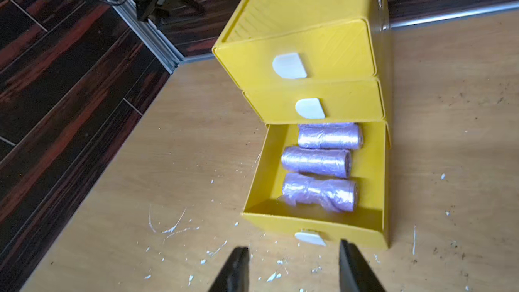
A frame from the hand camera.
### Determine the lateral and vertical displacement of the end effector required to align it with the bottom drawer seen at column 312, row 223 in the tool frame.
2.8 centimeters right; 15.8 centimeters down

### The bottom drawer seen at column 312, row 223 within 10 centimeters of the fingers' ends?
no

